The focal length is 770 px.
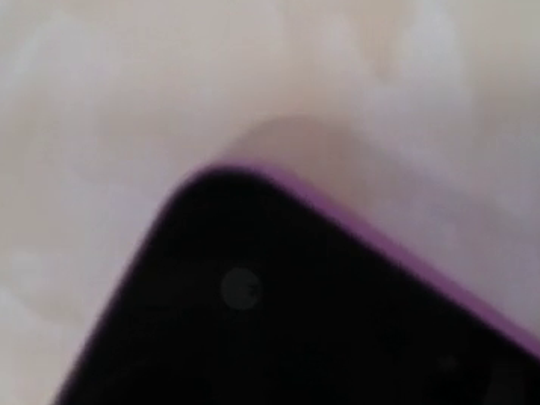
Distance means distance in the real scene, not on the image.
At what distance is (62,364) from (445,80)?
7.2 cm

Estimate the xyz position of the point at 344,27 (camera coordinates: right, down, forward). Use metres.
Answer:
(0.010, -0.024, 0.106)

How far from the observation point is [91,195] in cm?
11.8

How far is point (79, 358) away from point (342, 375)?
43 millimetres

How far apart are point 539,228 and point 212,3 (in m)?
0.056

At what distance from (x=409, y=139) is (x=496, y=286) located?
2.3cm

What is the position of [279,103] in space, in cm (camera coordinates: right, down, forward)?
(0.1, -1.4, 10.9)

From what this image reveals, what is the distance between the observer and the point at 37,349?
120 mm

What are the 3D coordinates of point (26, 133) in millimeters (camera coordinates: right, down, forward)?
(-39, -11, 122)

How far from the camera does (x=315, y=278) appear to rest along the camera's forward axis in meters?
0.101

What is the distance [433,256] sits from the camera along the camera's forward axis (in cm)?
10.1

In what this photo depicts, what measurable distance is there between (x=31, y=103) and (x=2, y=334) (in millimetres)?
38

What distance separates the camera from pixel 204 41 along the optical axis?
112 mm

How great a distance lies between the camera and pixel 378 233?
4.09 inches

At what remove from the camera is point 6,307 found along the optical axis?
122mm

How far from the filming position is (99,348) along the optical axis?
0.363 ft

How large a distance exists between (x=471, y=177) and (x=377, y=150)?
13 millimetres

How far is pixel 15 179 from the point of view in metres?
0.122
